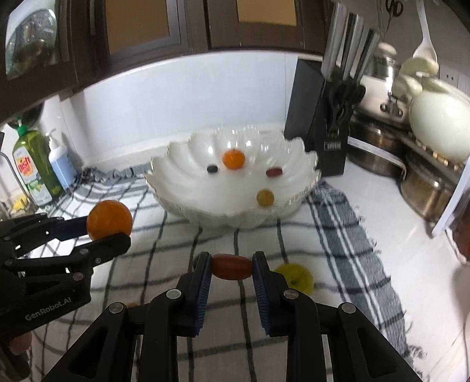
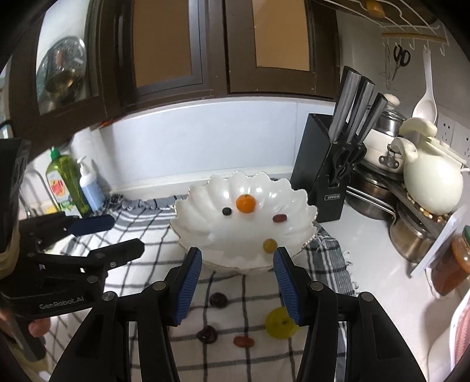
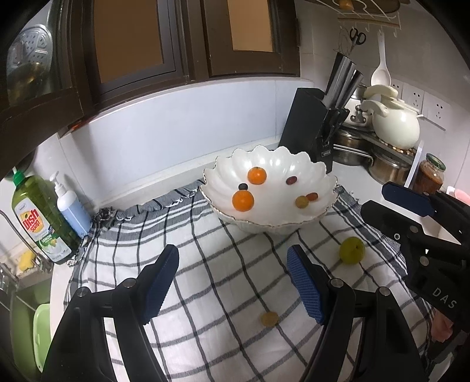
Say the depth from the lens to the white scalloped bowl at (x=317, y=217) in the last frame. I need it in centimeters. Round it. 26 centimeters
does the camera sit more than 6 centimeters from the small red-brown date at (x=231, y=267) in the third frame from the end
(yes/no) Yes
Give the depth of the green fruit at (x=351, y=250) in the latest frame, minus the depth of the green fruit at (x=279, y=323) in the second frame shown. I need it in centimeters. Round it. 5 centimeters
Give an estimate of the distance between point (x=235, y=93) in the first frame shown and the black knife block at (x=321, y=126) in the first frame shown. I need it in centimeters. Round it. 22 centimeters
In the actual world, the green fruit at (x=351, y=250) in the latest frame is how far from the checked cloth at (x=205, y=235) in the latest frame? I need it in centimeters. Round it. 26 centimeters
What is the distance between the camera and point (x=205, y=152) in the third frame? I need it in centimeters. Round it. 47 centimeters
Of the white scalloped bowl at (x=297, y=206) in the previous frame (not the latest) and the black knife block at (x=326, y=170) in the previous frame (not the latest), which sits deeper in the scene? The white scalloped bowl
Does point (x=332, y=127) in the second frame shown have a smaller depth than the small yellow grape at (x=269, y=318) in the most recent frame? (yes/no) No
